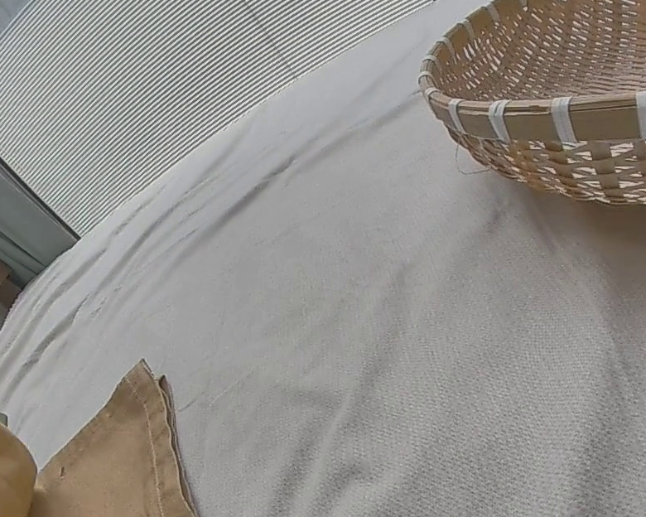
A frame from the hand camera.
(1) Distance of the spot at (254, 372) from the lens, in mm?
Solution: 270 millimeters
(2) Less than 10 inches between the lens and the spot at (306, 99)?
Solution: No
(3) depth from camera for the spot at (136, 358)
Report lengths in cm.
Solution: 40 centimeters
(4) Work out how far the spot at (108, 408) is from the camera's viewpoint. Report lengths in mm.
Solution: 342 millimeters
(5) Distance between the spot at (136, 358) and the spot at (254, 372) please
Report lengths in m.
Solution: 0.19 meters
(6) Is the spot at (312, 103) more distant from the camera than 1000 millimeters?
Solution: No
